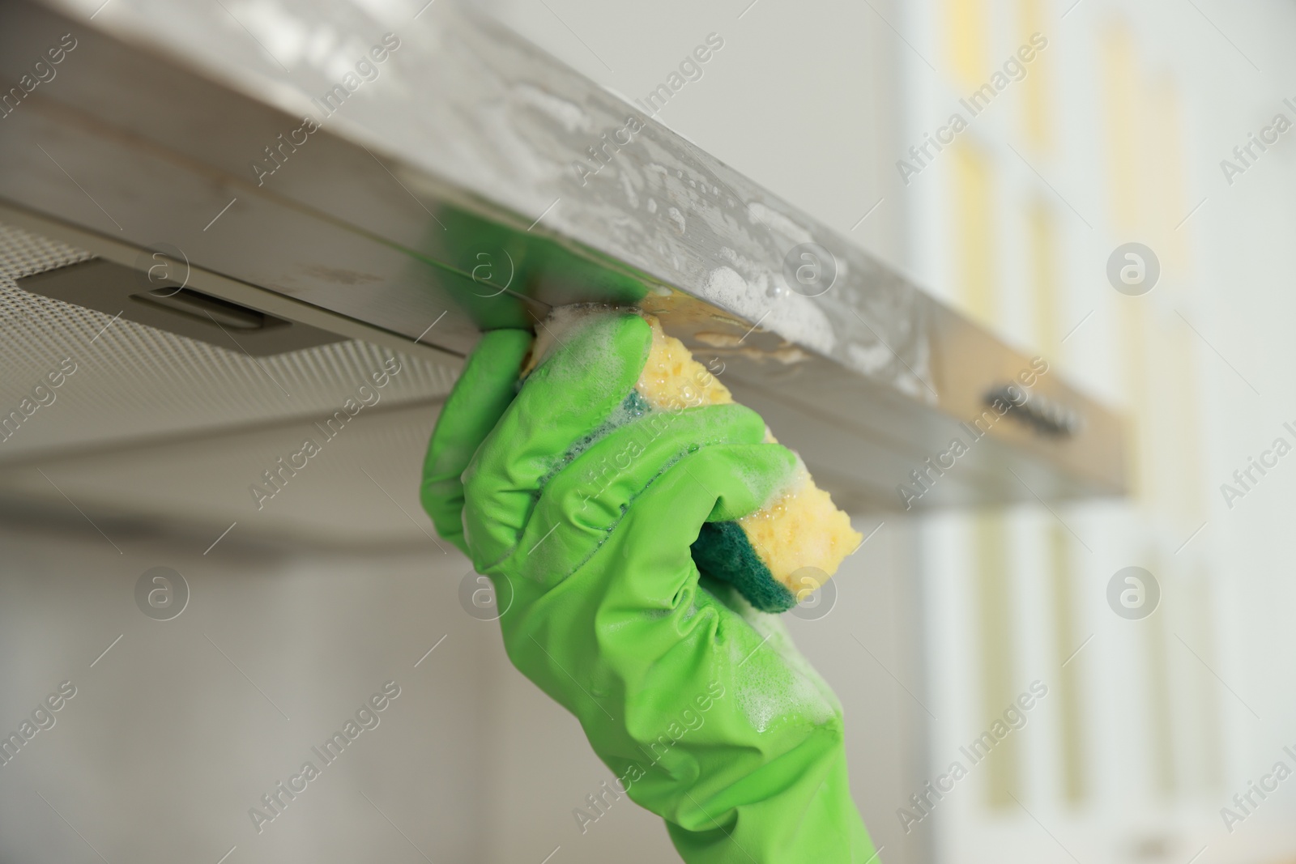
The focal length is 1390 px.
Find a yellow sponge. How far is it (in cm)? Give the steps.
Position in the image: (761, 535)
Edges: (595, 307), (816, 587)
Span in the image = sqrt((816 - 595)**2 + (587 - 307)**2) = 357 px
Actual span ~ 9.5 cm
Depth = focal length * actual span / span in the image = 1390 * 9.5 / 357 = 37.0 cm
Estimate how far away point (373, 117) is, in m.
0.293
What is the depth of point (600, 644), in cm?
35.0
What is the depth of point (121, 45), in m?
0.272
